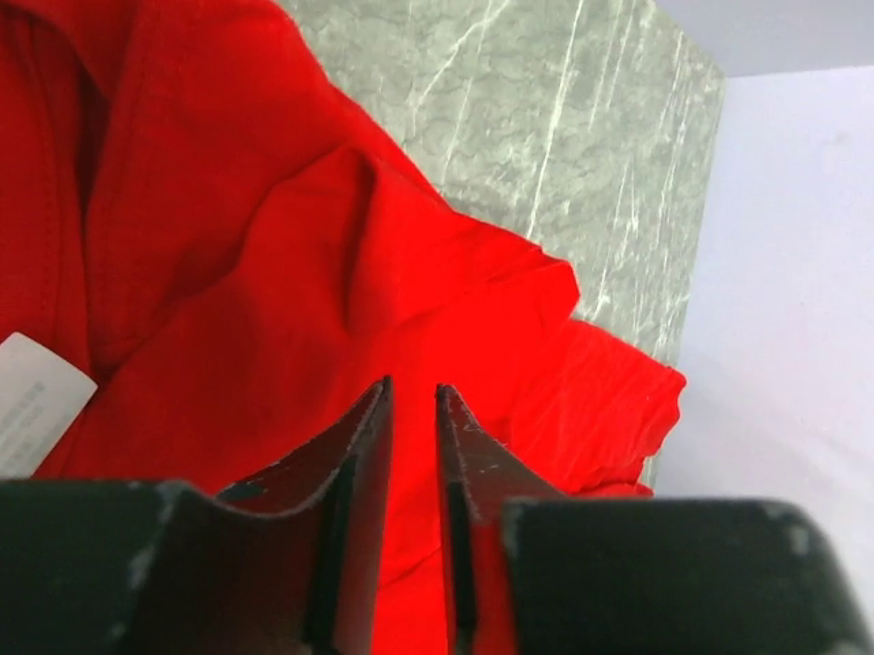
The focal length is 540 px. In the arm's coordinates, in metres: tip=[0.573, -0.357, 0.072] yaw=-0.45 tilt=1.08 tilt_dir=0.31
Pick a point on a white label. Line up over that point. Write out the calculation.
White label: at (44, 389)
Spot straight below the gripper: (336, 373)
Gap right in the picture ≈ -0.075 m
Gap up in the picture ≈ 0.014 m, ignoring height (the point only appears below the landing spot because of the viewpoint)
Picture right, in the arm's axes = (cos(yaw), sin(yaw)) = (cos(-0.45), sin(-0.45)) = (0.900, -0.435)
Picture up, in the arm's axes = (-sin(yaw), cos(yaw)) = (0.435, 0.900)
Move = gap right × picture right + gap up × picture up = -0.075 × (0.900, -0.435) + 0.014 × (0.435, 0.900) = (-0.061, 0.045) m
Goal = tip + move = (0.573, -0.357) + (-0.061, 0.045) = (0.512, -0.312) m
Distance to move = √((-0.061)² + 0.045²) = 0.076 m
Lined up already (within 0.02 m)? 0.076 ≥ 0.02, so no
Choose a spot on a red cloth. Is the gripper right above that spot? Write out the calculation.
Red cloth: at (223, 242)
Spot straight below the gripper: (336, 373)
Gap right in the picture ≈ -0.033 m
Gap up in the picture ≈ 0.042 m
Picture right, in the arm's axes = (cos(yaw), sin(yaw)) = (cos(-0.45), sin(-0.45)) = (0.900, -0.435)
Picture up, in the arm's axes = (-sin(yaw), cos(yaw)) = (0.435, 0.900)
Move = gap right × picture right + gap up × picture up = -0.033 × (0.900, -0.435) + 0.042 × (0.435, 0.900) = (-0.011, 0.052) m
Goal = tip + move = (0.573, -0.357) + (-0.011, 0.052) = (0.562, -0.305) m
Distance to move = √((-0.011)² + 0.052²) = 0.053 m
Lined up (within 0.02 m)? 0.053 ≥ 0.02, so no
